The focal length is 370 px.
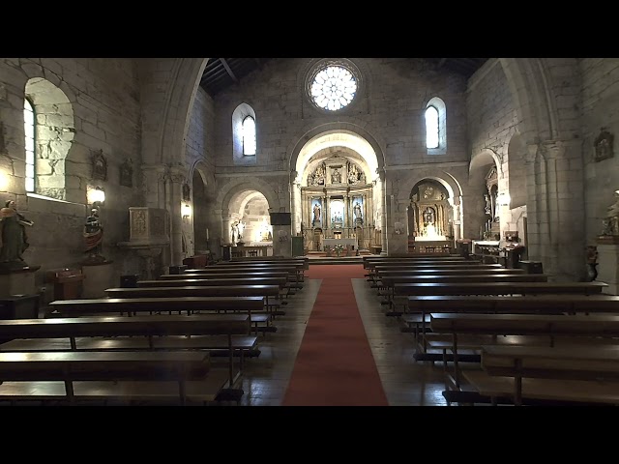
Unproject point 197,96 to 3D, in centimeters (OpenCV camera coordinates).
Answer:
(-464, -565, 1525)

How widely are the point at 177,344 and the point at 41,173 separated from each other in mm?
6598

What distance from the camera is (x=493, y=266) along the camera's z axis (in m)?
7.66

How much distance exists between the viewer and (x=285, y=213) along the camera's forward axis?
16.1 meters

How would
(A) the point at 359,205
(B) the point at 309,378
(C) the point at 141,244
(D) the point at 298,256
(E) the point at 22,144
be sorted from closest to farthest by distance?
(B) the point at 309,378, (E) the point at 22,144, (C) the point at 141,244, (D) the point at 298,256, (A) the point at 359,205

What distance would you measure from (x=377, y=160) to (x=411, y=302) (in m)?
13.7

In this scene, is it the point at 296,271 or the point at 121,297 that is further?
the point at 296,271

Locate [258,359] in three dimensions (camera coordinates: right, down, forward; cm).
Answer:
(-55, 139, 400)

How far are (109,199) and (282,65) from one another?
10970 millimetres

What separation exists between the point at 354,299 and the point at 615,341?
4641mm

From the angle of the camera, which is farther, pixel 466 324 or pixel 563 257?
pixel 563 257

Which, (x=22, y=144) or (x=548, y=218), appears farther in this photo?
(x=548, y=218)

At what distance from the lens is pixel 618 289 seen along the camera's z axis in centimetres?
691

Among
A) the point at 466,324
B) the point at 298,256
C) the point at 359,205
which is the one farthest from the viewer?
the point at 359,205

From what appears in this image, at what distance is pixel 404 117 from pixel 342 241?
6.49 meters

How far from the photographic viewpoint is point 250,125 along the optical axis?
18062mm

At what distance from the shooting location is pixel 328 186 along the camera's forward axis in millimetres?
22312

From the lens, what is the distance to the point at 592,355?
2.27 metres

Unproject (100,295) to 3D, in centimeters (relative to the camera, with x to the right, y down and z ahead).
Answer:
(-448, 136, 786)

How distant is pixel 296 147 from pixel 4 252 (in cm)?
1254

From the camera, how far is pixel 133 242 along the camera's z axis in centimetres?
891

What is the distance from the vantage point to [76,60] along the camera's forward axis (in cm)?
838

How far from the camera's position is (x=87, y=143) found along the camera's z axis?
28.2ft
